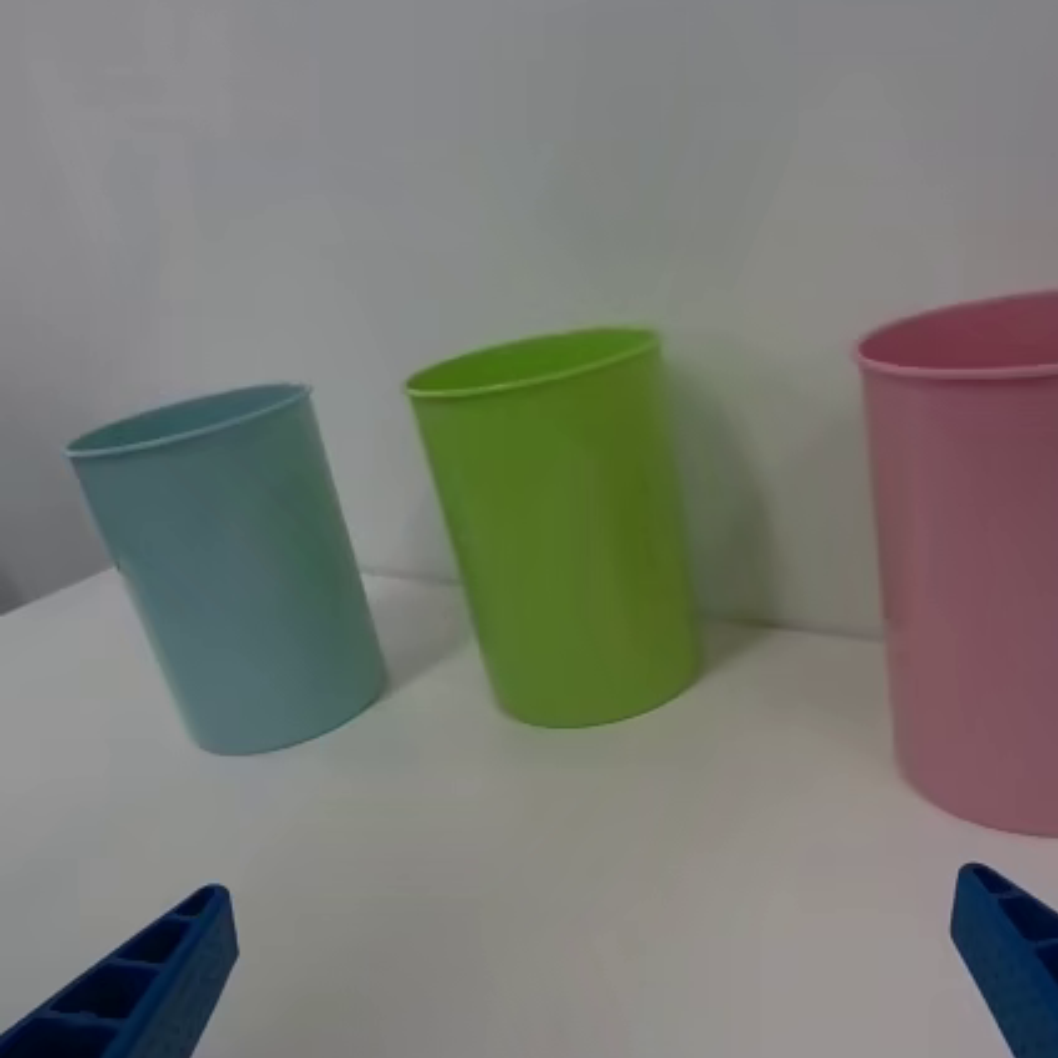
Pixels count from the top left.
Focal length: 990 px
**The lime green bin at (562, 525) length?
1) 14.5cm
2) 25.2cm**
2

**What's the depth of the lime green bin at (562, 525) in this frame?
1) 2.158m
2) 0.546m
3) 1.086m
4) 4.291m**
2

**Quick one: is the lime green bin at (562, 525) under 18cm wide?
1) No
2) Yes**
2

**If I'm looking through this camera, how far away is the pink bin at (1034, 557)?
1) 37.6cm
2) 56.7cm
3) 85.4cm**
1

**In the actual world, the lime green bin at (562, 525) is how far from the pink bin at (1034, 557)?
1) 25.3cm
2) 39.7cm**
1

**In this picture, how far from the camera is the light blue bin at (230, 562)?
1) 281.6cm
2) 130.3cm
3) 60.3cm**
3

